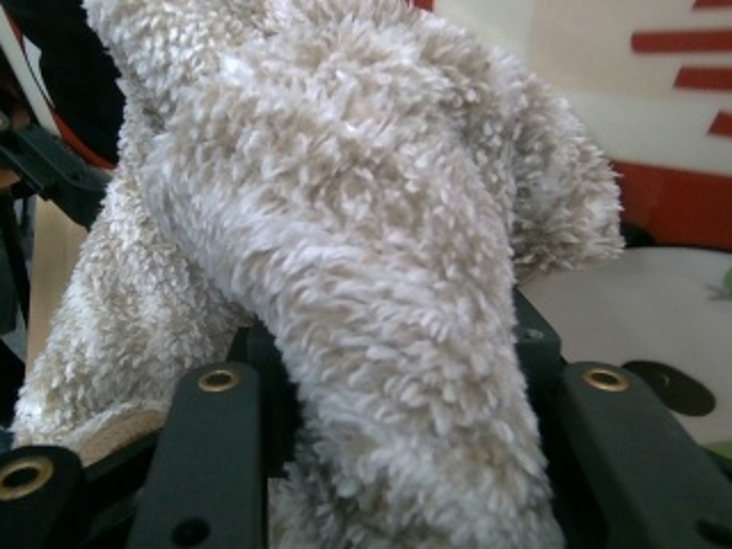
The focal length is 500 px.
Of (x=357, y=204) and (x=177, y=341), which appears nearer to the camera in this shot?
(x=357, y=204)

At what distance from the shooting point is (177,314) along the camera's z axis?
0.100 m

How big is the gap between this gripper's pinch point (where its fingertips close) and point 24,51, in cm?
18.4

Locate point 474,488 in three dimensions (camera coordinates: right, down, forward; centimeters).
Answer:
(1.4, 2.7, 6.3)

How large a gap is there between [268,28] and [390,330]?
58 millimetres

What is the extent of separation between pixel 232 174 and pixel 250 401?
0.113ft

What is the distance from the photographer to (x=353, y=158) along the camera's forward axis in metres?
0.075

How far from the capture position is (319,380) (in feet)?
0.226

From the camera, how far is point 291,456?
78mm

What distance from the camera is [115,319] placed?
0.100m

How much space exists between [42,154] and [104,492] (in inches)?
5.76

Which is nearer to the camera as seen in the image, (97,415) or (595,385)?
(595,385)

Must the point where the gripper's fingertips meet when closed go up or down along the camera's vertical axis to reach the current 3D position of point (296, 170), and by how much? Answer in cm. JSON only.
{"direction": "up", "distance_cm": 2.2}

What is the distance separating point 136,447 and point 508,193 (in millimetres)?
71

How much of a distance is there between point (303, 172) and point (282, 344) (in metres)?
0.026

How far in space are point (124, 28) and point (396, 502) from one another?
90 mm

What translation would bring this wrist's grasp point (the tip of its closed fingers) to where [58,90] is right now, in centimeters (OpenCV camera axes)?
(-12.5, -7.9, 7.7)

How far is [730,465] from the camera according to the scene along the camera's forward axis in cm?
6.8

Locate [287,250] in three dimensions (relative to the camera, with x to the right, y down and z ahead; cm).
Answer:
(-1.2, -0.3, 7.2)

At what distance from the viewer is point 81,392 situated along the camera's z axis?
96 mm

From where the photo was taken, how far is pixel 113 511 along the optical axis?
0.064 meters

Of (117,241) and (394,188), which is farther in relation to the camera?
(117,241)

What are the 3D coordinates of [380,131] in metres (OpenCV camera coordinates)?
(0.002, -0.022, 0.077)

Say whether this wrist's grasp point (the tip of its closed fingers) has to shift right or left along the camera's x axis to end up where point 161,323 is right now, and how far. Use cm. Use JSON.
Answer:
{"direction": "left", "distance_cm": 4.5}

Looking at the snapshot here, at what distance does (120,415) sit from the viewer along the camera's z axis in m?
0.093
